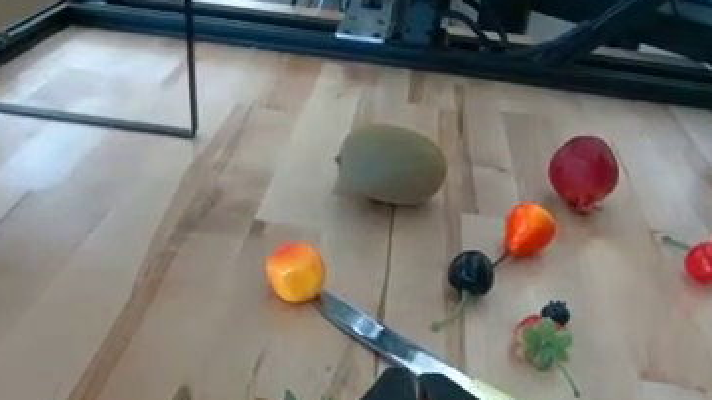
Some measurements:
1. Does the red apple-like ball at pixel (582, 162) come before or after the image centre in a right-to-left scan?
Before
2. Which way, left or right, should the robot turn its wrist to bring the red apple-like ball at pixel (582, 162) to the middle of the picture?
Right
